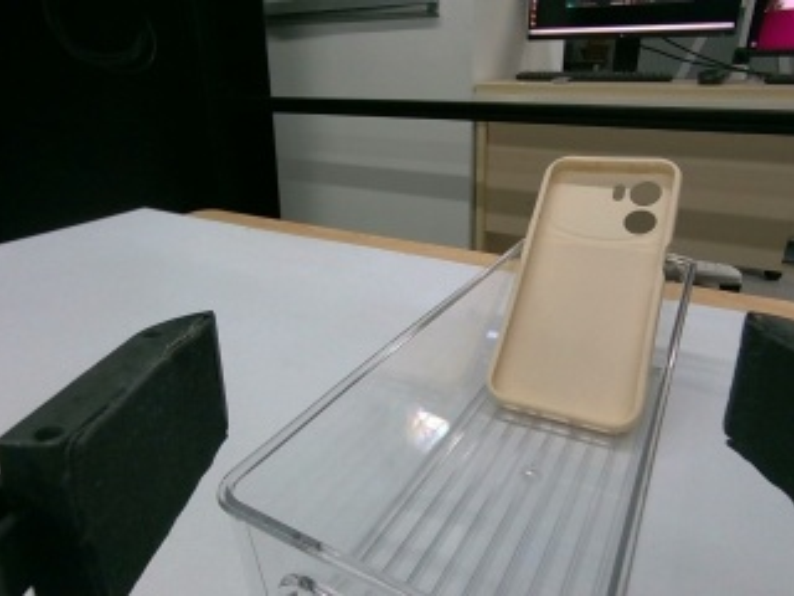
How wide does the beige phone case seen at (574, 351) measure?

approx. 7.8 cm

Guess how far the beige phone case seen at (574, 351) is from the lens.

approx. 28.5 cm

